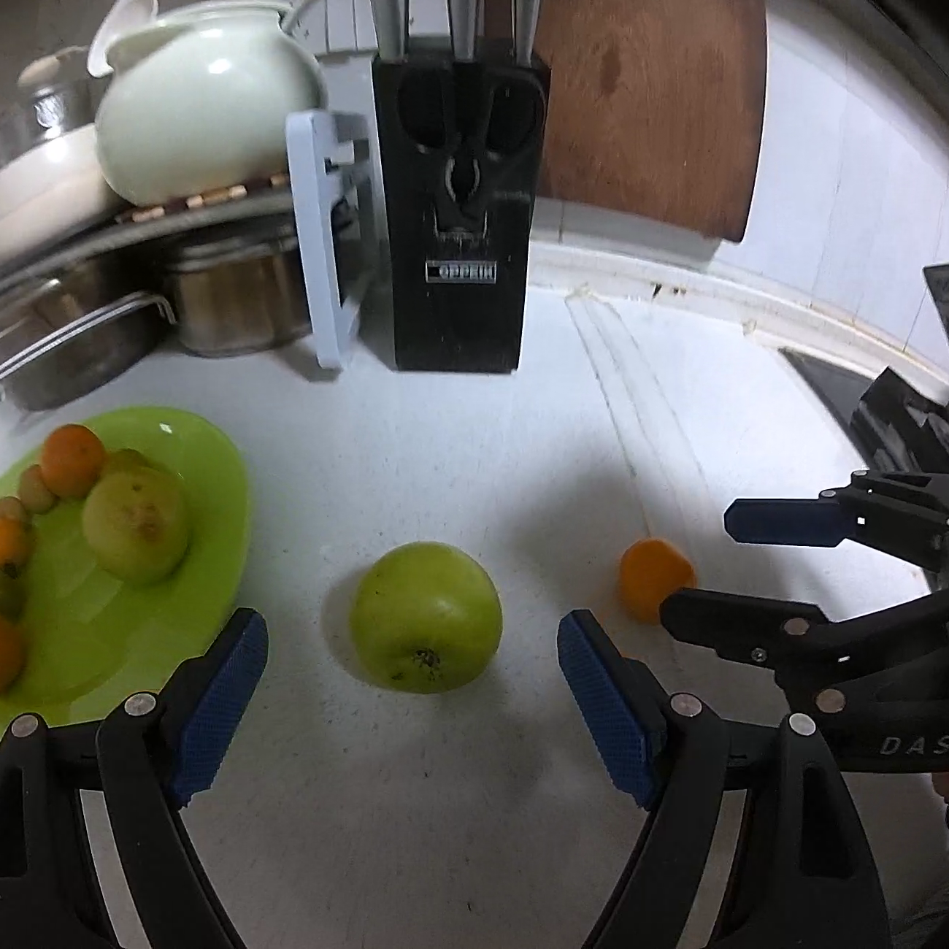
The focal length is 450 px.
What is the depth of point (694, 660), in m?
0.149
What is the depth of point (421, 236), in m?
0.228
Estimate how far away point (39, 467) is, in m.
0.194
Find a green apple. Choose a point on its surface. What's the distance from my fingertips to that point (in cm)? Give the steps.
Where the fingertips would meet: at (412, 614), depth ≈ 13.1 cm
Green apple: at (427, 611), depth ≈ 12.4 cm
Ahead = object depth − fingertip depth = 12.4 − 13.1 = -0.7 cm
Right of the fingertips ≈ 0.4 cm
Down from the fingertips ≈ -0.3 cm
Total distance = √(ahead² + right² + down²) = √((-0.7)² + 0.4² + (-0.3)²) = 0.9 cm
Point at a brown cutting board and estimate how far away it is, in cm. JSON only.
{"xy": [626, 139], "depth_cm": 26.2}
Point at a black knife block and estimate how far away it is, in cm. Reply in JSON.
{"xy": [460, 130], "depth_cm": 16.4}
